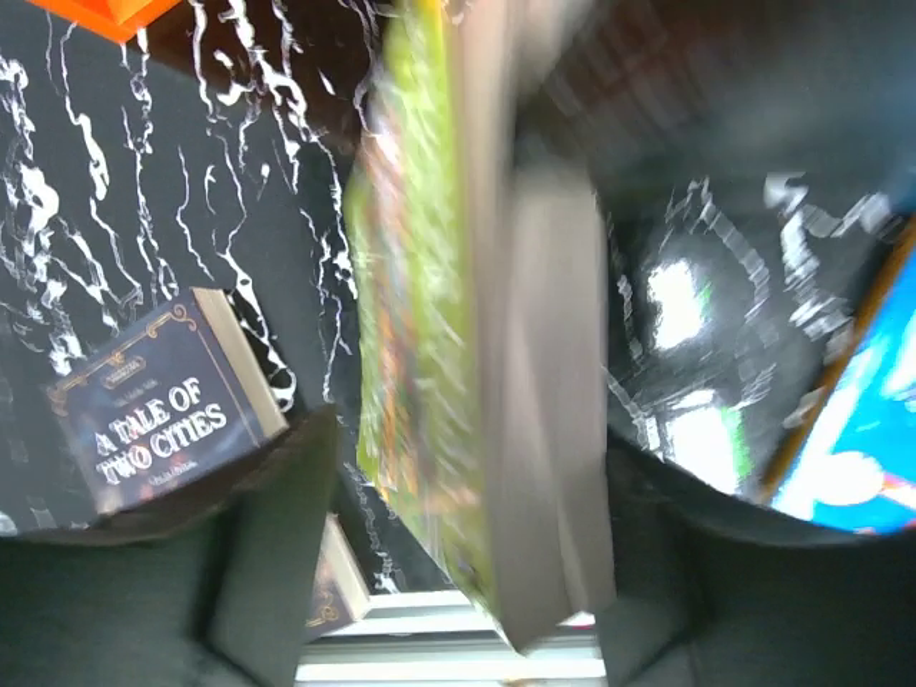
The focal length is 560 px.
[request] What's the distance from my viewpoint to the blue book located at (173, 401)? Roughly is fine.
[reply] About 326 millimetres
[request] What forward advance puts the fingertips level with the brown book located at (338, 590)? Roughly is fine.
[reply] About 16 millimetres
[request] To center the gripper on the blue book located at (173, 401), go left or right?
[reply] Left
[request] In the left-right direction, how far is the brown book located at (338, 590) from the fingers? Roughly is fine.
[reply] 66 millimetres to the left
